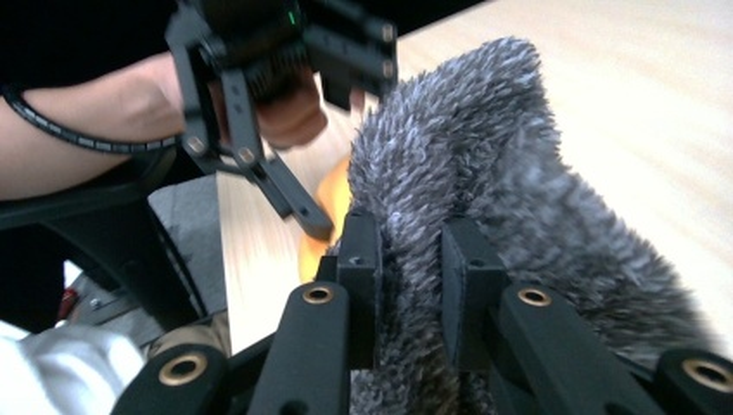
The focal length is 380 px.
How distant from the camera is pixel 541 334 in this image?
58 millimetres

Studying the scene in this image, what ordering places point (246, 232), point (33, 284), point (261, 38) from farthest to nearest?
1. point (33, 284)
2. point (246, 232)
3. point (261, 38)

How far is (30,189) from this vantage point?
35.5 cm

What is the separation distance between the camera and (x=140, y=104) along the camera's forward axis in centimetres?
29.5

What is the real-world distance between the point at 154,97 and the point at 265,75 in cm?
15.7

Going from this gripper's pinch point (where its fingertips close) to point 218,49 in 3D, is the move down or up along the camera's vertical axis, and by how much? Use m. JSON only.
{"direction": "up", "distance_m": 0.080}

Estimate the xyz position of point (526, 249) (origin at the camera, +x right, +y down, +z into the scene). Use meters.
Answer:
(0.041, 0.011, 0.095)

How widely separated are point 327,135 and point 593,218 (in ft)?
1.113

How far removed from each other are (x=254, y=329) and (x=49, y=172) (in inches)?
10.17

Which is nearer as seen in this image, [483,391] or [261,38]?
[483,391]

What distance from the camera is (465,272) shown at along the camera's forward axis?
0.237ft

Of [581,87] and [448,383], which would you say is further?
[581,87]

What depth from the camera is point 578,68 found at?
1.223 feet

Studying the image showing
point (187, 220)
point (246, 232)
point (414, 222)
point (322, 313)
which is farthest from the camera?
point (187, 220)

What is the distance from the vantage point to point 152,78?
287 millimetres

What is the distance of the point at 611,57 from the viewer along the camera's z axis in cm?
37.1

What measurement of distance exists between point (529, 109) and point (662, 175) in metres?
0.236

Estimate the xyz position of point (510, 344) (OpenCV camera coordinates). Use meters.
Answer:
(0.024, 0.023, 0.063)

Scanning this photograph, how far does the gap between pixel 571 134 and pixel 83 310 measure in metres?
1.559

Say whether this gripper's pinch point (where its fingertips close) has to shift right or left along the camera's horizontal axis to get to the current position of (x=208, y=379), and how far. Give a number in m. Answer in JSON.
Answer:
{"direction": "left", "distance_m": 0.032}

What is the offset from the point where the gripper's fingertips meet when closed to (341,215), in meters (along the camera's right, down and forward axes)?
(-0.020, -0.003, 0.051)

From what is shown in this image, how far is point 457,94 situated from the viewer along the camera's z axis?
8.2cm

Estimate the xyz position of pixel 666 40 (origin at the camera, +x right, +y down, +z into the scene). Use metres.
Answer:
(0.295, -0.164, 0.367)

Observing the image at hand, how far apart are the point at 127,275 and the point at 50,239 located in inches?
38.04

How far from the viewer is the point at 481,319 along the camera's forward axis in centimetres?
7.5

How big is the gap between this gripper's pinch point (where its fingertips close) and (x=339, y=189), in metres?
0.069

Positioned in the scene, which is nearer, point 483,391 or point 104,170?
point 483,391
